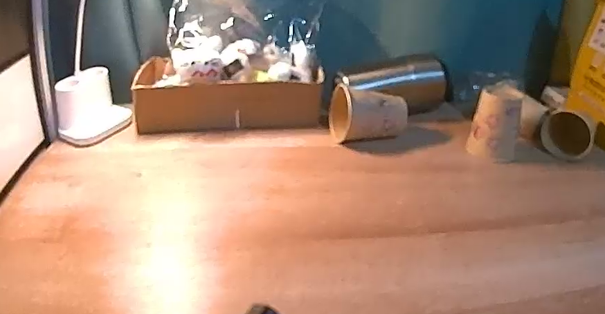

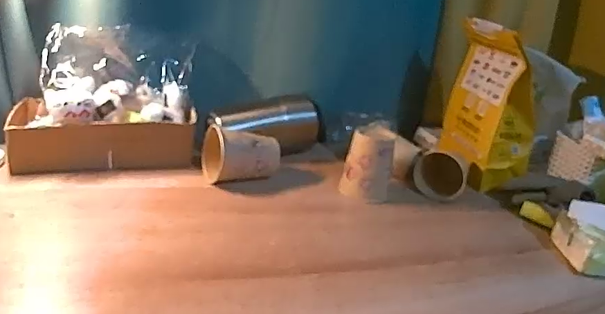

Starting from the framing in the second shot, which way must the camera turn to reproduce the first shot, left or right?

Left.

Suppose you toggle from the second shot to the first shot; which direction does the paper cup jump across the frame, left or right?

Right.

